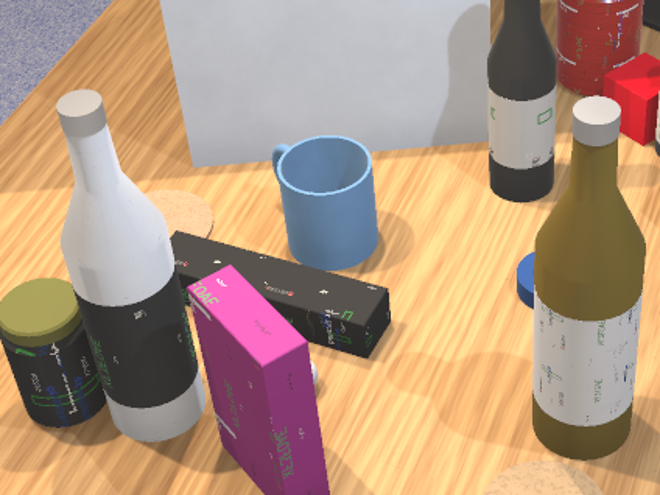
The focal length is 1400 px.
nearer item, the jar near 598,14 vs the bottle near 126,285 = The bottle.
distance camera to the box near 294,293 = 115.3 cm.
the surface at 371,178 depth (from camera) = 119.6 cm.
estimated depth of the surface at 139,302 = 100.3 cm.
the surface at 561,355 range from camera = 97.9 cm.
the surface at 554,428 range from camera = 103.6 cm.
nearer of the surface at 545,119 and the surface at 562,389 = The surface at 562,389.
